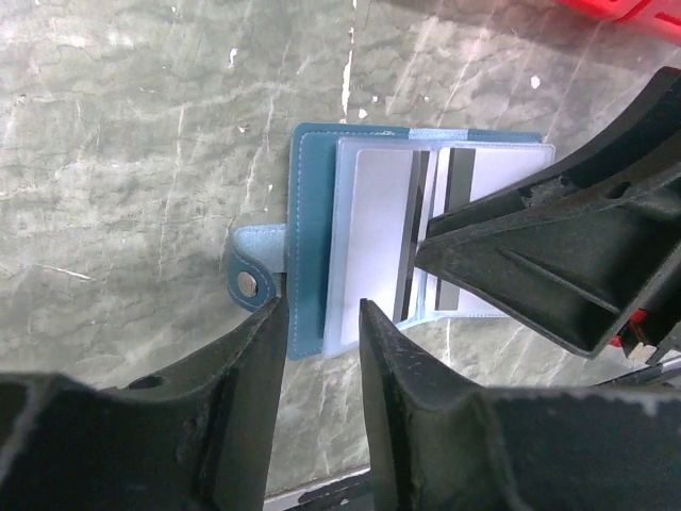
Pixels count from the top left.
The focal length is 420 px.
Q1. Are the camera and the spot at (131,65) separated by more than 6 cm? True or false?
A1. true

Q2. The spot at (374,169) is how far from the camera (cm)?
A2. about 18.1 cm

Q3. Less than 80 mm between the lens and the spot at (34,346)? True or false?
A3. false

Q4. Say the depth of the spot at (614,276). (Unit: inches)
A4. about 6.2 in

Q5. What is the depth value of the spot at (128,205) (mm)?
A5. about 148 mm

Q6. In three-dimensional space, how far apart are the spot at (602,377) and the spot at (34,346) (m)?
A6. about 0.410 m

